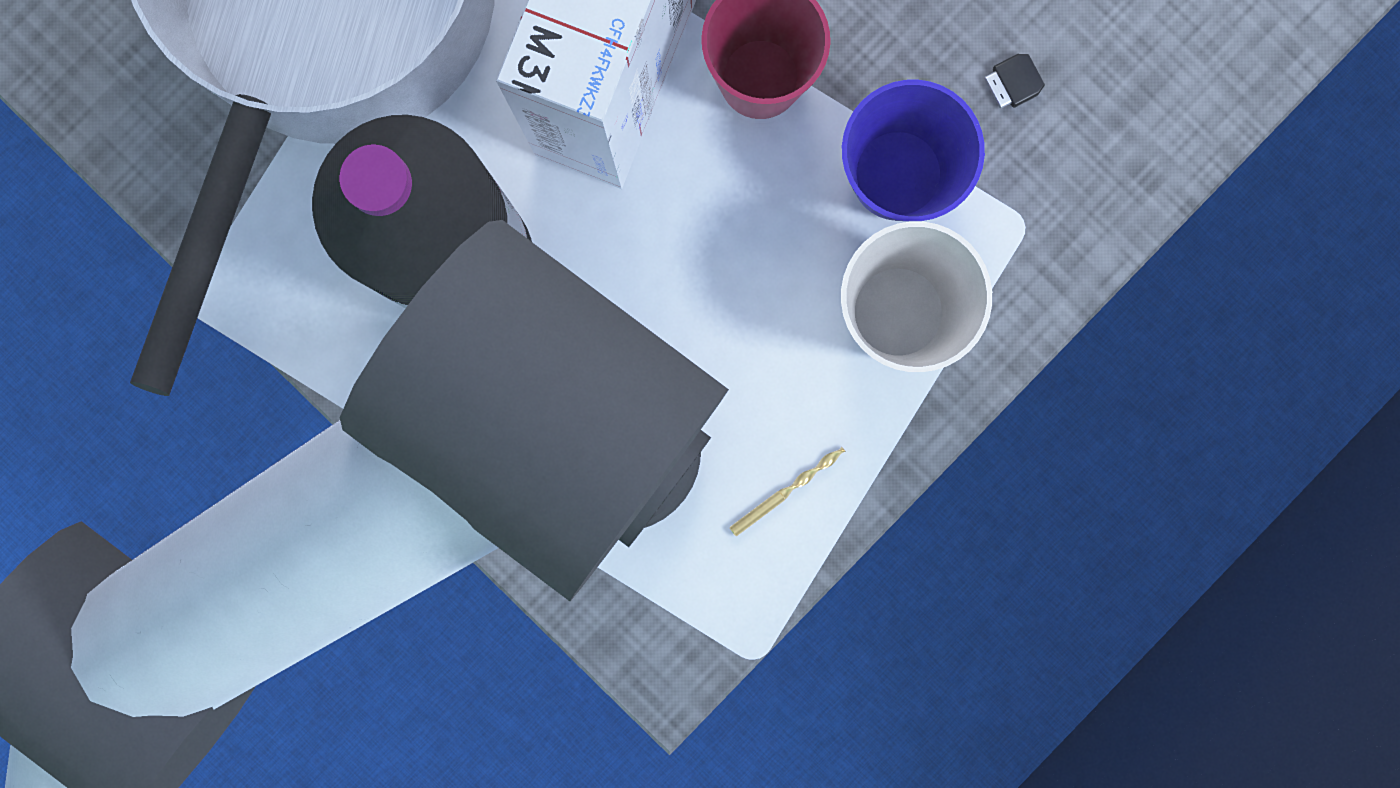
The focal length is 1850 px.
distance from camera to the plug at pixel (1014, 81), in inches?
44.8

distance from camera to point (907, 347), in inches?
44.7

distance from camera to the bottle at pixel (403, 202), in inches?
33.2

